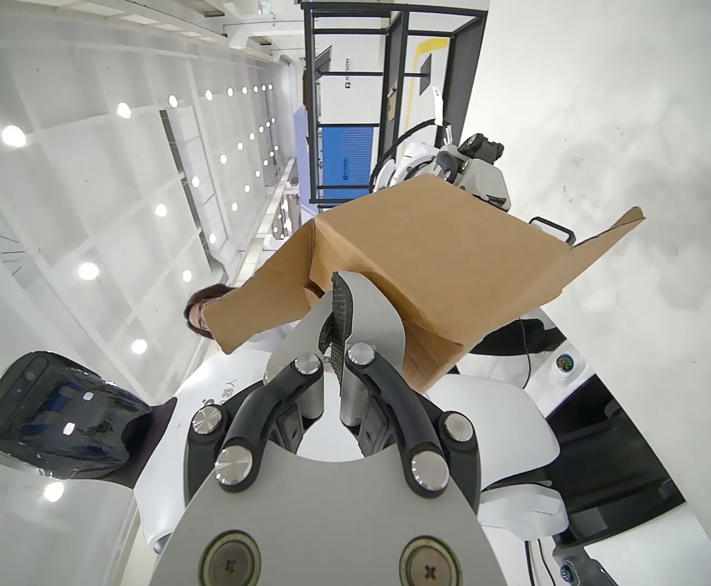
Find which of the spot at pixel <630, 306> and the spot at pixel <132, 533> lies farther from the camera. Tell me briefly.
The spot at pixel <132, 533> sits farther back.
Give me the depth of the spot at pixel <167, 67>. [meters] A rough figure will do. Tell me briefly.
The depth is 3.8 metres.
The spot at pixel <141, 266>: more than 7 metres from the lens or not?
nope
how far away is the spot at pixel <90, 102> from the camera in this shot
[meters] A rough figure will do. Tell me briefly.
Approximately 2.8 metres.
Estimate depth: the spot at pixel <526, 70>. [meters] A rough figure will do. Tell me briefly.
I'd estimate 0.4 metres.
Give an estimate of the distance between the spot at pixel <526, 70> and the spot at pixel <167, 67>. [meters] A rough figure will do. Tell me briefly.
Straight line: 5.4 metres.
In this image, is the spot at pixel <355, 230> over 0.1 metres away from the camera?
yep
